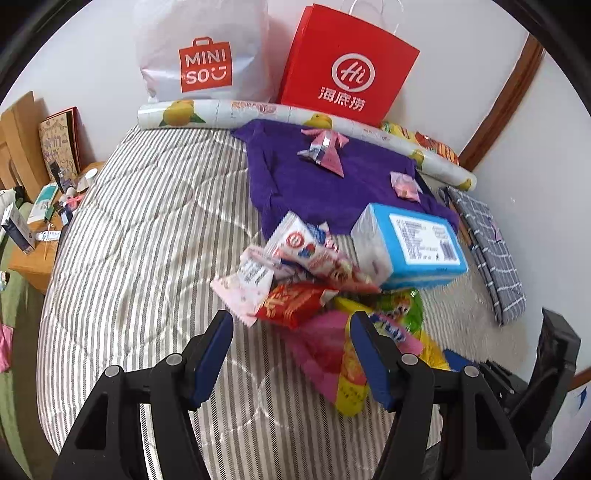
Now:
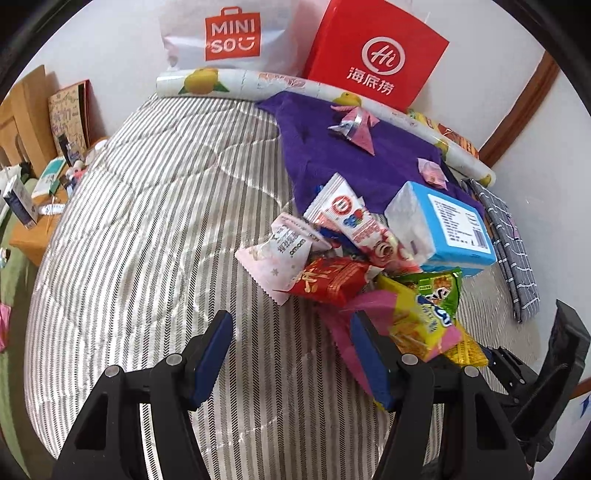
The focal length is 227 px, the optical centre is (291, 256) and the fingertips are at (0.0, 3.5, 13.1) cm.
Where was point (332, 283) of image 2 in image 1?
[286, 309]
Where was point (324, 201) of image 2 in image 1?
[280, 237]
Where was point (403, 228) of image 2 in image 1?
[365, 249]
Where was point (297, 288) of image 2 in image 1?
[261, 313]
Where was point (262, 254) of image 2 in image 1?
[232, 284]
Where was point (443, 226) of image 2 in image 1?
[403, 246]
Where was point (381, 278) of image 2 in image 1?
[337, 300]
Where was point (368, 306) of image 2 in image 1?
[323, 327]
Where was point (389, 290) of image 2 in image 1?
[343, 311]
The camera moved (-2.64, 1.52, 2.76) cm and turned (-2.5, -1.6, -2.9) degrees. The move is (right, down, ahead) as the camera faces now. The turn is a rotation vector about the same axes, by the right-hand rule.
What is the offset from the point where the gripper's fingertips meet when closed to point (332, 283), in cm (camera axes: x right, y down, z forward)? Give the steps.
Match in image 1: (286, 309)
Lens distortion: small
Corrected for the turn = (286, 309) rotated by (2.5, 1.6, 2.9) degrees = (290, 298)
Disparity in x = 290 − 332 = -42 px
Pixels from centre = 290 − 291 = -1 px
Depth = (focal length × move right − pixels from centre × move ahead) ÷ disparity = (227 × (-2.64) − (-1) × 2.76) ÷ (-42) = (-599.28 − (-2.76)) ÷ (-42) = -596.52 ÷ (-42) = 14.2 cm
Right of the camera = (x − centre x) × depth ÷ focal length = (332 − 291) × 14.2 ÷ 227 = 2.6 cm
Down from the camera = (y − centre y) × depth ÷ focal length = (283 − 256) × 14.2 ÷ 227 = 1.7 cm
From the fingertips = (right, down, depth) − fingertips = (2.6, 1.7, 14.2) − (0.0, 3.5, 13.1) = (2.6, -1.8, 1.1) cm
Between the fingers? no
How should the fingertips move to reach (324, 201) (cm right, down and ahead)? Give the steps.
Match in image 1: (280, 237)
Lens distortion: small
Corrected for the turn = (280, 237) rotated by (2.5, 1.6, 2.9) degrees = (288, 227)
Disparity in x = 288 − 324 = -36 px
Pixels from centre = 288 − 291 = -3 px
Depth = (focal length × move right − pixels from centre × move ahead) ÷ disparity = (227 × (-2.64) − (-3) × 2.76) ÷ (-36) = (-599.28 − (-8.28)) ÷ (-36) = -591 ÷ (-36) = 16.4 cm
Right of the camera = (x − centre x) × depth ÷ focal length = (324 − 291) × 16.4 ÷ 227 = 2.4 cm
Down from the camera = (y − centre y) × depth ÷ focal length = (201 − 256) × 16.4 ÷ 227 = -4.0 cm
From the fingertips = (right, down, depth) − fingertips = (2.4, -4.0, 16.4) − (0.0, 3.5, 13.1) = (2.4, -7.5, 3.3) cm
Between the fingers? no
